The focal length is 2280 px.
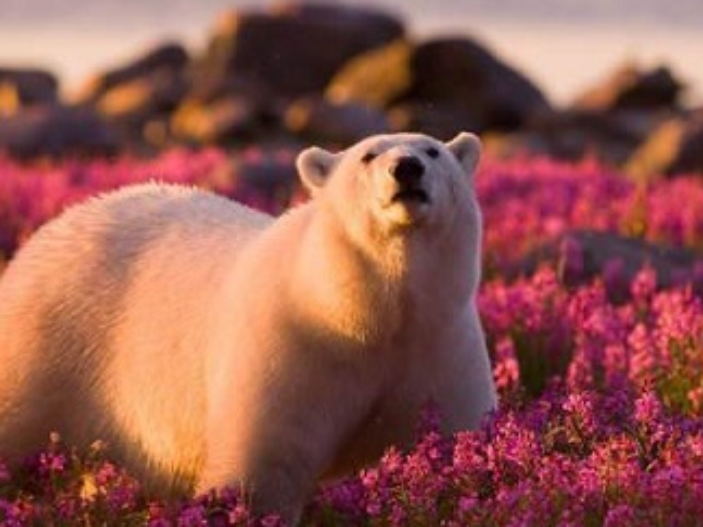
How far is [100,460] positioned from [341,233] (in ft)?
4.19

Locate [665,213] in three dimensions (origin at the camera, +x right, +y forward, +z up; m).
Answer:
(1.62, 11.77, 0.26)

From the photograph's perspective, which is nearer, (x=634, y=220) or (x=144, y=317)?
(x=144, y=317)

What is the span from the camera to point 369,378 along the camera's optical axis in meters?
6.05

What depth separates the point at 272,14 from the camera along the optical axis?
27824 millimetres

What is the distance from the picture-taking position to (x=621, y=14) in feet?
137

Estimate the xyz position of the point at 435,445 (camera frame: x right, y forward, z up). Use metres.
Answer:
(0.22, 6.12, -0.49)

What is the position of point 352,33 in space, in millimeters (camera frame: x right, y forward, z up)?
(15, 28061, 2821)

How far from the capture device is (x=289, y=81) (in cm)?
2731

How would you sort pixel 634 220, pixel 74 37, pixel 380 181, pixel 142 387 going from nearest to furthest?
pixel 380 181, pixel 142 387, pixel 634 220, pixel 74 37

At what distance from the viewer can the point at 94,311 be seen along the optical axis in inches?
271

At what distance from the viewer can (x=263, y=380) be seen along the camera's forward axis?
6.02 m

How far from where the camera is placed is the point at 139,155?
18.6m

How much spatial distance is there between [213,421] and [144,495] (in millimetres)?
540

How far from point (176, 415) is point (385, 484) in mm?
688

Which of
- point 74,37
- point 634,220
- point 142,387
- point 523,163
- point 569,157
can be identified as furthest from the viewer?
point 74,37

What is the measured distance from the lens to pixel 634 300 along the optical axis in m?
9.29

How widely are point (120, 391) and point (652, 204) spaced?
19.2 ft

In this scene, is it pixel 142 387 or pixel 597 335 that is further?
pixel 597 335

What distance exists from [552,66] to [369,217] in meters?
27.7

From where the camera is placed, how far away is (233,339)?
243 inches

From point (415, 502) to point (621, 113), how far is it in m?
18.9

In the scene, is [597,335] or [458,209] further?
[597,335]
